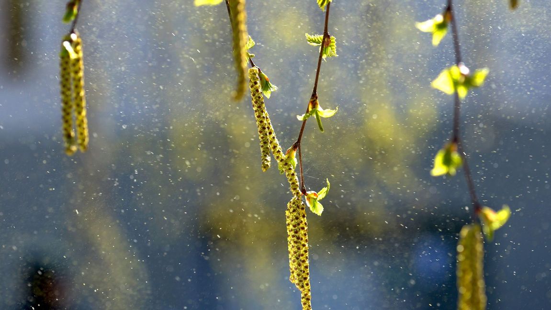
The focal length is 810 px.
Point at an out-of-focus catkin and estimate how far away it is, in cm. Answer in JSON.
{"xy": [79, 92], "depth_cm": 33.5}
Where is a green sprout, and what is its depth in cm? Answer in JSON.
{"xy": [493, 219], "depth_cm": 27.8}
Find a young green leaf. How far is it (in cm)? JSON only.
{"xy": [459, 80], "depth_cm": 29.1}
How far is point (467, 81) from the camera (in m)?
0.29
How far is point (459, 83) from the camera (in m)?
0.29
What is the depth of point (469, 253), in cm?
28.3
